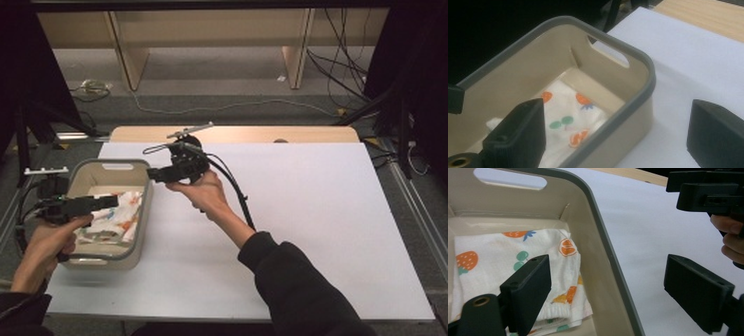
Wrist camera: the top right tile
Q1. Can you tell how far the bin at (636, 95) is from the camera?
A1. about 20.0 cm

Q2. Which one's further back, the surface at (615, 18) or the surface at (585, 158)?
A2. the surface at (615, 18)

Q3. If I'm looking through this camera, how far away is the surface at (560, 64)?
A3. about 36.7 cm

